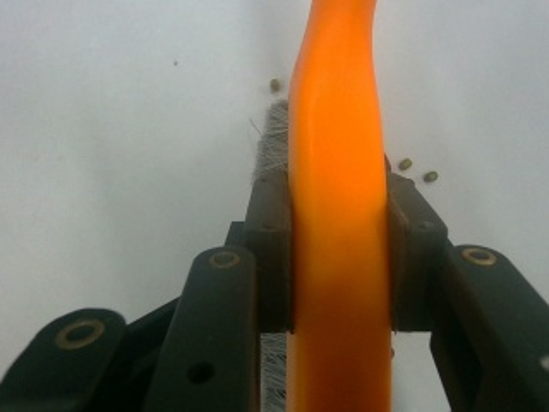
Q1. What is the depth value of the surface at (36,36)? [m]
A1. Around 0.170 m

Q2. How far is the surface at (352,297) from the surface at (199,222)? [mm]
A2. Around 85 mm

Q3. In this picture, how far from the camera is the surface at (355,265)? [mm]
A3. Around 82 mm

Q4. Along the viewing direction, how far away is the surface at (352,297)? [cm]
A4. Around 8.2 cm

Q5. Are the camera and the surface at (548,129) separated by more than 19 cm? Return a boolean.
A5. False

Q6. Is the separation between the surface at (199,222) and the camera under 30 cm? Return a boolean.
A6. True

